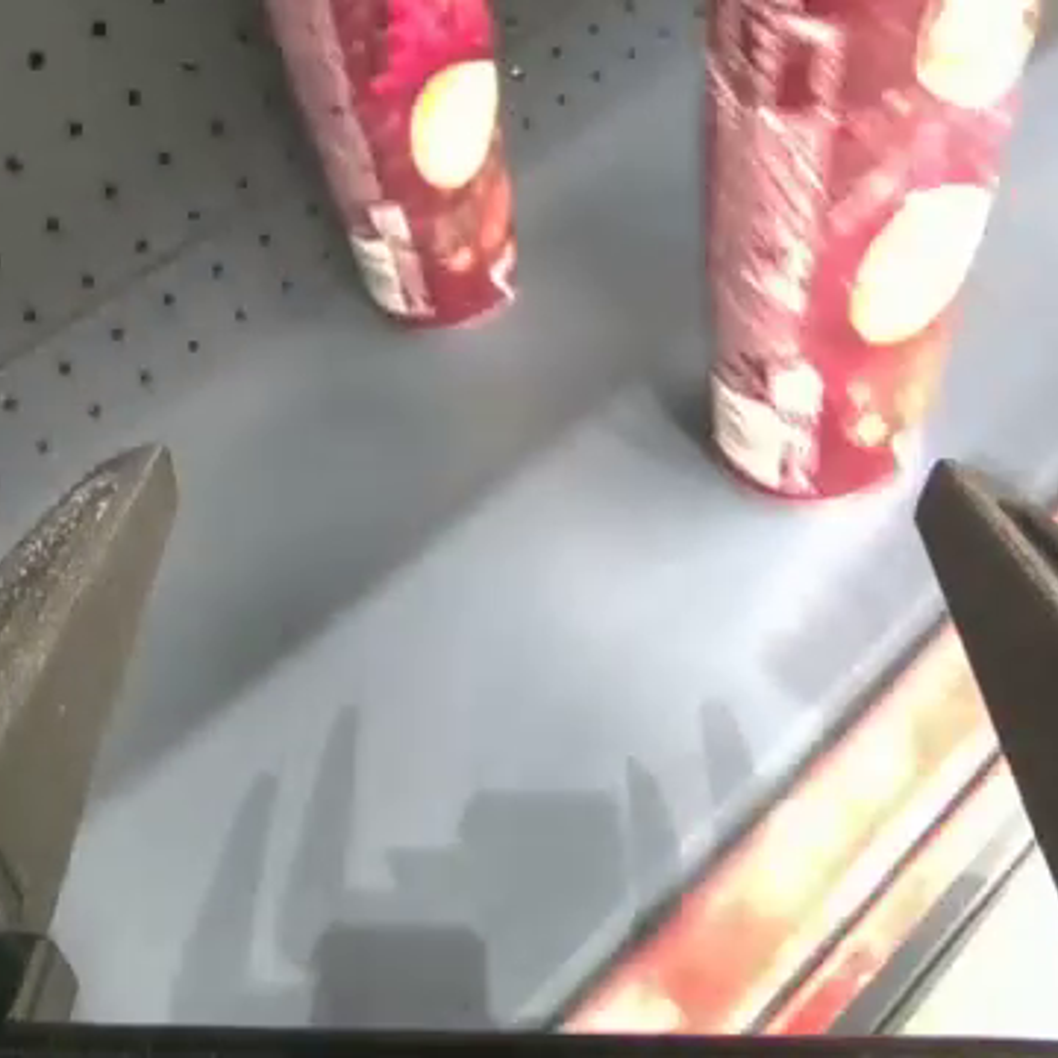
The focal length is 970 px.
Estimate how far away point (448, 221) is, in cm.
37.0
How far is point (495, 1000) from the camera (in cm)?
23.9
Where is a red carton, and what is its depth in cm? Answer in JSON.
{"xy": [395, 74], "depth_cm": 32.4}
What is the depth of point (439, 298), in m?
0.396
